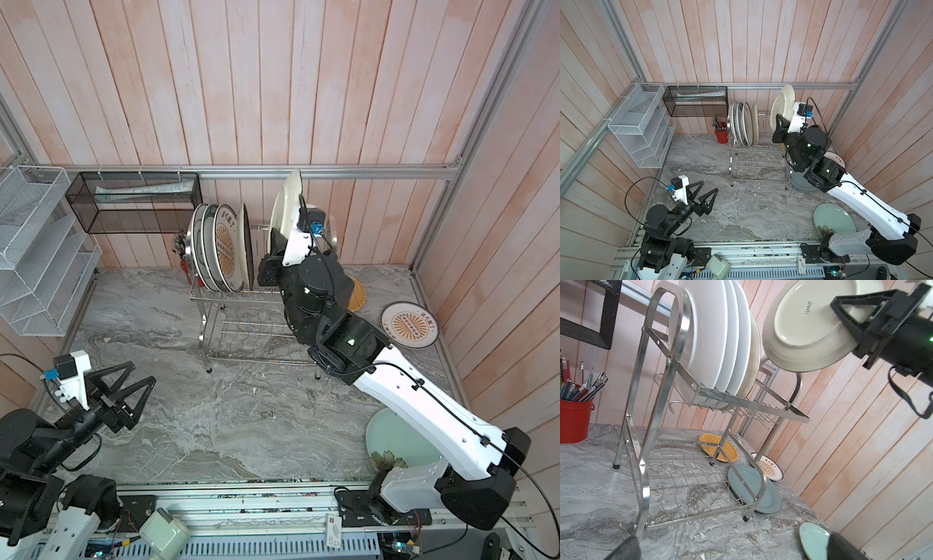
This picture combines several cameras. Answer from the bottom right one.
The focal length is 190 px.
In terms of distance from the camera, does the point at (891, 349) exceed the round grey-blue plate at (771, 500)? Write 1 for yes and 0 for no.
0
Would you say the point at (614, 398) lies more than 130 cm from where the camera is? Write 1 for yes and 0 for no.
0
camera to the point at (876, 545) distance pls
70.5 cm
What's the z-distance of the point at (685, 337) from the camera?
25.8 cm
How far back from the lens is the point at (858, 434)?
78.6 cm
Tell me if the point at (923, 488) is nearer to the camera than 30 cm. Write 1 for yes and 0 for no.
0
